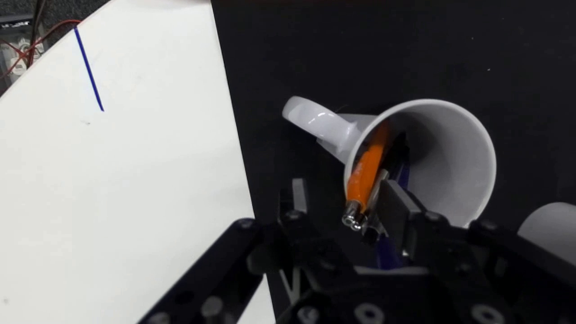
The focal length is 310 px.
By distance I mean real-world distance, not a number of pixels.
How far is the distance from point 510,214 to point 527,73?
13.1cm

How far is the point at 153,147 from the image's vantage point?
0.849 feet

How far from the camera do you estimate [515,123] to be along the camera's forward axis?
11.00 inches

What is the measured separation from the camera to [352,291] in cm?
7.9

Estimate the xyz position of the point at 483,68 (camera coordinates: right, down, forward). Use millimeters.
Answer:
(174, -81, 267)

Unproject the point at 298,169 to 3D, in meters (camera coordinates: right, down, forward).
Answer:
(0.013, 0.007, 0.271)

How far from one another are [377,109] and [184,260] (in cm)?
21.8

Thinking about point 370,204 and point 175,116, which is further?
point 175,116

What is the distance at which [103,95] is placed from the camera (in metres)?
0.248

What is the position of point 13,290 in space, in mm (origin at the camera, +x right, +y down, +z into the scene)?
(-238, 114, 272)

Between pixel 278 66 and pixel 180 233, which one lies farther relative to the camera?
pixel 180 233

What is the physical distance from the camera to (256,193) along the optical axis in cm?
27.2

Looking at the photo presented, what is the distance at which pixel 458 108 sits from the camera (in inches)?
6.55

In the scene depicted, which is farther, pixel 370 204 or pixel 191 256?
pixel 191 256

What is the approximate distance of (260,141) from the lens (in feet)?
0.866

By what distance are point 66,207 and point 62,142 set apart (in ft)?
0.182

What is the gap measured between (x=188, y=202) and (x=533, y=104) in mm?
320

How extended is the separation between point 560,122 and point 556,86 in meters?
0.033

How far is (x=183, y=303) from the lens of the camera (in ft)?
0.282

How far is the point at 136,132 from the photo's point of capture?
25.5 centimetres

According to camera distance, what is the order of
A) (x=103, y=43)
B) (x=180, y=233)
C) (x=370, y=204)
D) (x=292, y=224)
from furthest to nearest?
(x=180, y=233) → (x=103, y=43) → (x=370, y=204) → (x=292, y=224)

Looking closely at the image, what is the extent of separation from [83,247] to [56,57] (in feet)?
0.522

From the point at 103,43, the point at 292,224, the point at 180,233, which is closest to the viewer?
the point at 292,224
